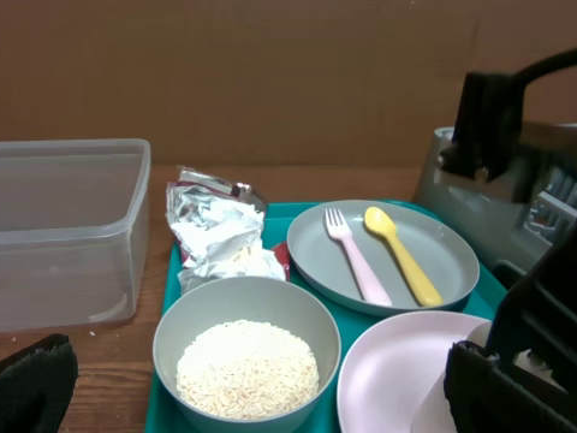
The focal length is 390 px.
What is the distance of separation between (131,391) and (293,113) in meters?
0.45

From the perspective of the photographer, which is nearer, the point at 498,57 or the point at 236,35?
the point at 236,35

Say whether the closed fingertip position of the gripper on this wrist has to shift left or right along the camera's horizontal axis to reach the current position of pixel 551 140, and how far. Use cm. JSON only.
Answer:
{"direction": "right", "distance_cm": 10.8}

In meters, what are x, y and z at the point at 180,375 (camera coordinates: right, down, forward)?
(-0.072, 0.107, 0.257)

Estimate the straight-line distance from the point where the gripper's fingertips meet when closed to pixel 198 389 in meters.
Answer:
0.18

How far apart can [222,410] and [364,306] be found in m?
0.15

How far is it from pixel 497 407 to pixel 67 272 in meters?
0.28

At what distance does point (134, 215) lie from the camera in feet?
0.90

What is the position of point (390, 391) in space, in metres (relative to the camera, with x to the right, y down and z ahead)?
(0.068, 0.119, 0.268)

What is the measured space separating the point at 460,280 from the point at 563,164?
263mm

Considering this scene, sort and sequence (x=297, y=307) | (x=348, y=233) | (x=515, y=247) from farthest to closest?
(x=348, y=233) → (x=515, y=247) → (x=297, y=307)

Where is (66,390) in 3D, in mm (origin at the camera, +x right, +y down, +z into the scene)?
(-52, 41, 88)

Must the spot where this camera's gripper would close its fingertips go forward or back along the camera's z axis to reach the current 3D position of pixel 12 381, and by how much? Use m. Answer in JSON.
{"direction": "back", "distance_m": 0.026}

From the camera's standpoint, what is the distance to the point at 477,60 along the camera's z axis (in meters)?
0.59

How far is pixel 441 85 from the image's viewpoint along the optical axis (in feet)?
1.96

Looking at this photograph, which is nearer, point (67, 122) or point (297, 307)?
point (297, 307)

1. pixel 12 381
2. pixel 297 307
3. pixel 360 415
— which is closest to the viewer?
pixel 12 381

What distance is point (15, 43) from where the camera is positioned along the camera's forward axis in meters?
0.51

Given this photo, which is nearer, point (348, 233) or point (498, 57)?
point (348, 233)

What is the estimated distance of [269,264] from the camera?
0.35 meters

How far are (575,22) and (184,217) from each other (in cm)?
61.0

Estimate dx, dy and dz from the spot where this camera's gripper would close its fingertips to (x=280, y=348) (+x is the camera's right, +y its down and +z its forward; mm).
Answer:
(1, 61, 188)

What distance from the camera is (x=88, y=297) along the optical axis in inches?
11.44

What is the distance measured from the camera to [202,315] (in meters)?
0.29

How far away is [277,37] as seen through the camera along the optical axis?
1.767 feet

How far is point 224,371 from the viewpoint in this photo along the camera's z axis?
263 mm

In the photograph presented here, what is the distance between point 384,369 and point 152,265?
23.7 centimetres
